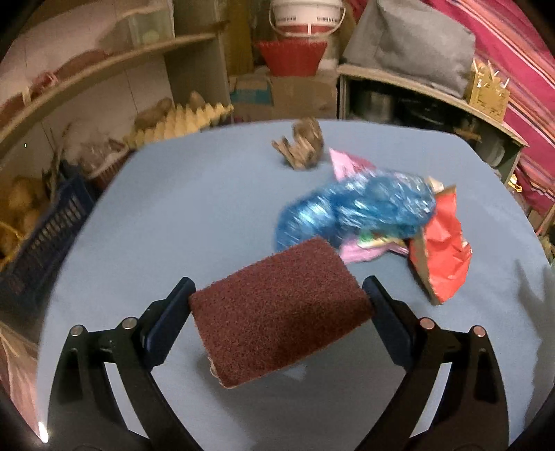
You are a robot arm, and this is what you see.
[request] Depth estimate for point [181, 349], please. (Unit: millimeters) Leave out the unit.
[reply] 132
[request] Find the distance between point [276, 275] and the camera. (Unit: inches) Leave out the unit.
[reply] 4.2
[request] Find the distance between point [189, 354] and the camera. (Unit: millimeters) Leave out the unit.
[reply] 129
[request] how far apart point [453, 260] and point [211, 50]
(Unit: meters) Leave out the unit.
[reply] 0.761
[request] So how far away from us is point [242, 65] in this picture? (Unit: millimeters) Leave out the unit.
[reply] 652
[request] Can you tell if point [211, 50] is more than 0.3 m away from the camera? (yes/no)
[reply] yes
